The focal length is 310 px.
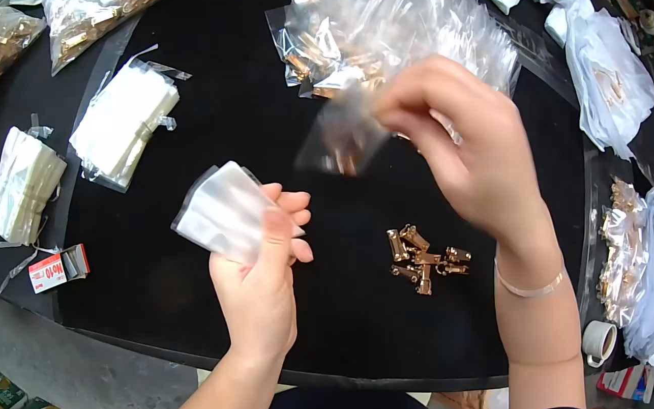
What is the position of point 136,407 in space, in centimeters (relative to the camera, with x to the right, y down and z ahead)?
(-73.4, 72.9, 81.9)

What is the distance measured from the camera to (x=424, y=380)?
29.4 centimetres

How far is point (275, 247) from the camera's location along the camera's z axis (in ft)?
0.675

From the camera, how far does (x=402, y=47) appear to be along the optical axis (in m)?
0.287

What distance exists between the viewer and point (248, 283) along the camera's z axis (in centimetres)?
20.1

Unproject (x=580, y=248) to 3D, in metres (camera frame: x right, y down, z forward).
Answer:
(0.409, 0.053, 0.376)

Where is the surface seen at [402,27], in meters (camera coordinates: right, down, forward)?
(0.077, -0.190, 0.283)

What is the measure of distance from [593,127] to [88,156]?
2.194 feet

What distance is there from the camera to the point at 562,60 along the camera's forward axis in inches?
16.42

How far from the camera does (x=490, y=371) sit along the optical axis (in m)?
0.311

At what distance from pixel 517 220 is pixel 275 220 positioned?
151 millimetres

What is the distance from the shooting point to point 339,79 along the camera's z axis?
0.927 ft

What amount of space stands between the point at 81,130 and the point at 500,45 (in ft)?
1.532

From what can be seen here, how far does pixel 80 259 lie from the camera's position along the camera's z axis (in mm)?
216

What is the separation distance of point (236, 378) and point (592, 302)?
0.569m

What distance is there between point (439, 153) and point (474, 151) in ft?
0.082

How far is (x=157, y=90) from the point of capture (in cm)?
23.0
